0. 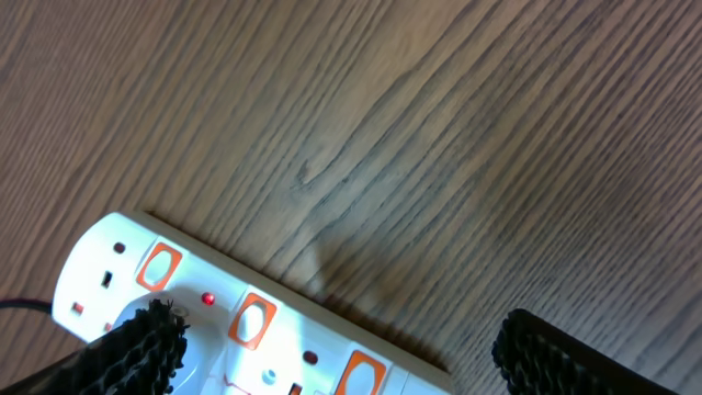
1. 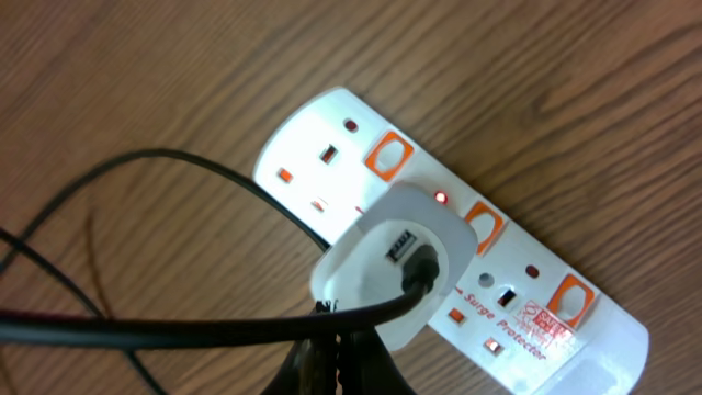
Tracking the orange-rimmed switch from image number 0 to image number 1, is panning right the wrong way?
no
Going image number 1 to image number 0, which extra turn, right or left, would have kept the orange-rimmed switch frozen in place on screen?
left
